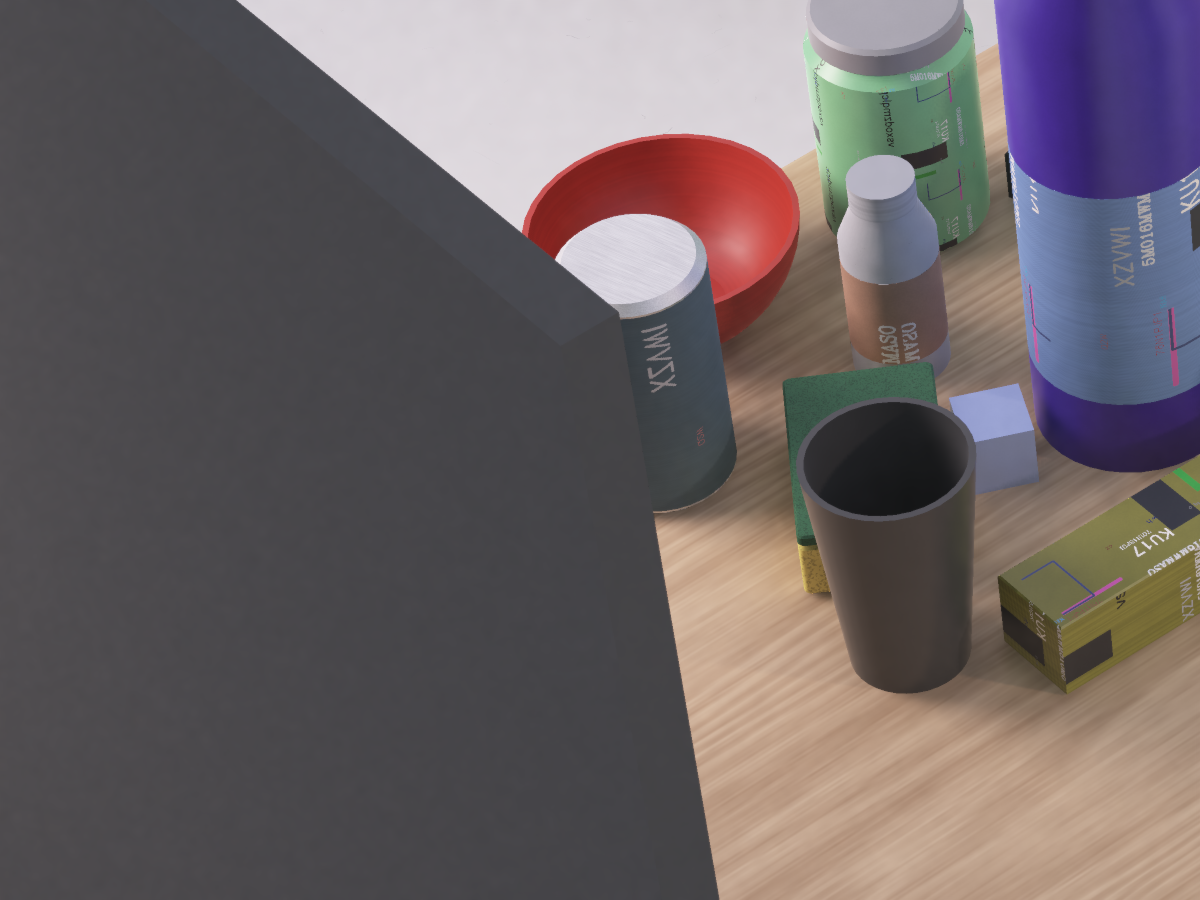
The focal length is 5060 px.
The z-distance from the camera to the block at (x=999, y=437) is 216 cm.
A string stretched from the cup at (x=896, y=536) to the spot at (x=654, y=122) would measure 139 cm.
The direct distance between the block at (x=999, y=437) and the spot at (x=72, y=731) works out to 42 cm.
The estimated distance from the spot at (x=273, y=447) to the bottle at (x=891, y=269) is 60 cm.
Measured point to point, the spot at (x=183, y=881) and the jar at (x=899, y=103) are 50 cm apart.
The spot at (x=1137, y=317) and the spot at (x=222, y=758) are 47 cm apart.
